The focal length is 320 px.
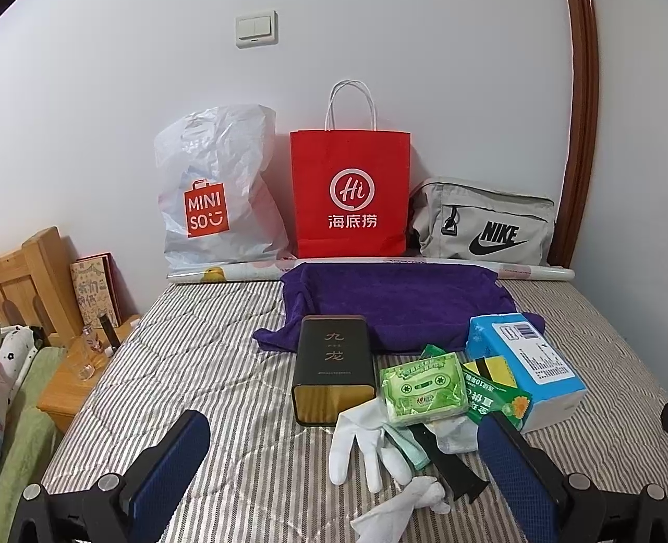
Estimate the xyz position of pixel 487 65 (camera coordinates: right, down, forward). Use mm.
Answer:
(344, -500, 575)

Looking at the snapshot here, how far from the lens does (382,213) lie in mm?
627

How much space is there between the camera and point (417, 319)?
0.47m

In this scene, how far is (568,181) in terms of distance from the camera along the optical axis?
68.1 centimetres

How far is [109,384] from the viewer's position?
34.7 cm

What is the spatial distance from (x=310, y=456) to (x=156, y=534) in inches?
9.49

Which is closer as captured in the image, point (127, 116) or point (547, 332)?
point (547, 332)

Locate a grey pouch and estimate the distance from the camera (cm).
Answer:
[484, 224], 60.5 cm

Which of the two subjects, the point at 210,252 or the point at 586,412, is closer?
the point at 586,412

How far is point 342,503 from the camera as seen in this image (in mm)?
222

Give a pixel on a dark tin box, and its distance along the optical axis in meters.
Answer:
(330, 370), 0.292 meters

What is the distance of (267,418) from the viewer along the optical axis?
30.8cm

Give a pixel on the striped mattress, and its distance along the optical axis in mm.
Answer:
(204, 354), 409 mm

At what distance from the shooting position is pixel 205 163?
533 mm

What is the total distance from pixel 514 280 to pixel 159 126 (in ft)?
2.85

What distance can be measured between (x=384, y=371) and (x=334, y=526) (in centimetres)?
14.9

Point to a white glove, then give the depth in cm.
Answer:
[364,443], 26.0 cm

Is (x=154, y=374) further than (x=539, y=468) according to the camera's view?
Yes

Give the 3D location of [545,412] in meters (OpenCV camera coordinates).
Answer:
(0.221, 0.138, 0.256)

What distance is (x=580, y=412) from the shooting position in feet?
0.93

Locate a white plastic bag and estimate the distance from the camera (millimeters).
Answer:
[215, 188], 538 millimeters

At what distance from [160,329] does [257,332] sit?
0.19 metres

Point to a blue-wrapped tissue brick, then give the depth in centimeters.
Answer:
[525, 365], 29.1 centimeters
